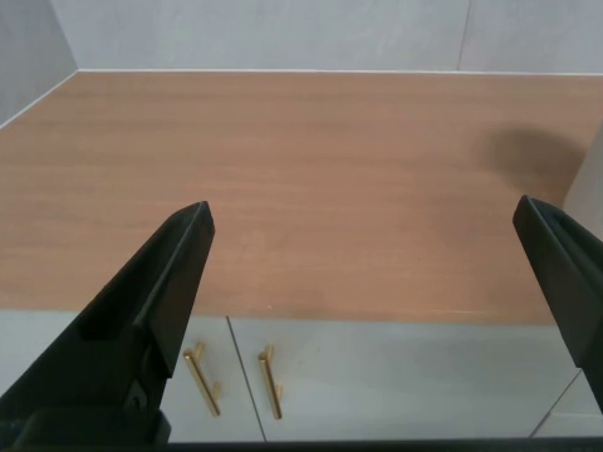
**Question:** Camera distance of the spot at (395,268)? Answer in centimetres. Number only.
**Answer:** 42.2

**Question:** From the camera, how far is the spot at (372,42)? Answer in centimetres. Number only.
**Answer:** 78.1

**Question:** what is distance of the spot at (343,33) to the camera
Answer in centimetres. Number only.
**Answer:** 77.6

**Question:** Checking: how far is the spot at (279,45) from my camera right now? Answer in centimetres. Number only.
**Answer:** 80.6

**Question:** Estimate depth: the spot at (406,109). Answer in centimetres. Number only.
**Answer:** 68.7

